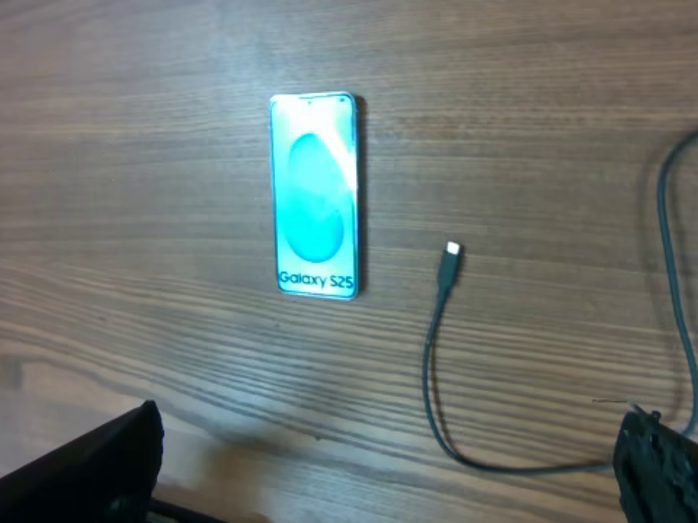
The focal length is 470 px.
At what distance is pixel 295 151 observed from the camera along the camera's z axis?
0.35 meters

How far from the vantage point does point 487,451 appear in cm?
33.2

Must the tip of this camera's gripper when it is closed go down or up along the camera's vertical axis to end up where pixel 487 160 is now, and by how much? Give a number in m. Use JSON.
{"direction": "up", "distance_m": 0.100}

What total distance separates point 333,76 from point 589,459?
1.043 feet

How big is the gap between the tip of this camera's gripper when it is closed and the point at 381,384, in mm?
273

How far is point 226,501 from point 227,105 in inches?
14.05

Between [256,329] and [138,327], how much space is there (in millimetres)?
134

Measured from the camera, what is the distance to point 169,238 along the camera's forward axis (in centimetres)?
42.6

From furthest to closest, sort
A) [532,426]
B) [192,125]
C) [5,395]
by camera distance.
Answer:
[5,395] → [192,125] → [532,426]

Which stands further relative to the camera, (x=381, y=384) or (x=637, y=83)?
(x=381, y=384)

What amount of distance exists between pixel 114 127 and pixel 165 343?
19.9 centimetres

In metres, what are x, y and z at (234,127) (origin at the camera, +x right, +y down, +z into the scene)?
(-0.089, -0.106, 0.379)

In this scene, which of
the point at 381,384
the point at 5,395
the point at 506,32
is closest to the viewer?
the point at 506,32

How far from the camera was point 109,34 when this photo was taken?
42.0 centimetres

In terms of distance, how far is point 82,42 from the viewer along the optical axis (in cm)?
43.4

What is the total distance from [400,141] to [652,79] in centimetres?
15.5

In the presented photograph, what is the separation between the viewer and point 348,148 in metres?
0.33

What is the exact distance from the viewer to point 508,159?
0.966 ft

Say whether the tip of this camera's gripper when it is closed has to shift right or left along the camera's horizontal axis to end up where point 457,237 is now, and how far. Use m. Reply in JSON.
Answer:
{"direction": "right", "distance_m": 0.066}

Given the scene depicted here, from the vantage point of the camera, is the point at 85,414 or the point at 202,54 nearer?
the point at 202,54

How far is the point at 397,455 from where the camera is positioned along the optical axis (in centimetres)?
36.4

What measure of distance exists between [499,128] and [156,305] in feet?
1.10

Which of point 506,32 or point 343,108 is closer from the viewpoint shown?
point 506,32

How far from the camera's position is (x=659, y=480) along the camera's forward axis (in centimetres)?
7.6

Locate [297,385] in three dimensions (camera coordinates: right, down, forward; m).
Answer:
(-0.041, 0.103, 0.394)

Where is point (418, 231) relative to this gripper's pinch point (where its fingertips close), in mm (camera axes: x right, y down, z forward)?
(41, -55, 234)

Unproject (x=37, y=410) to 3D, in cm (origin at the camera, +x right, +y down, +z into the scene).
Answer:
(-34.3, 16.5, 54.9)
